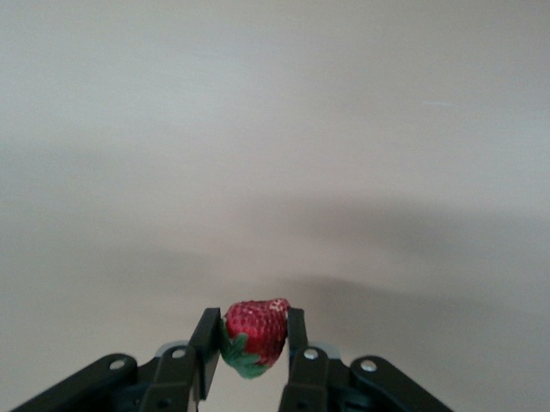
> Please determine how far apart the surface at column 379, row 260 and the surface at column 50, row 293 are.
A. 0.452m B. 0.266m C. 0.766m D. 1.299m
B. 0.266m
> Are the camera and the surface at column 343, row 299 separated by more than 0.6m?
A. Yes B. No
B. No
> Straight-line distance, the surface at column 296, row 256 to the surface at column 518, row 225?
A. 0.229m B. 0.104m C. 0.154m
C. 0.154m
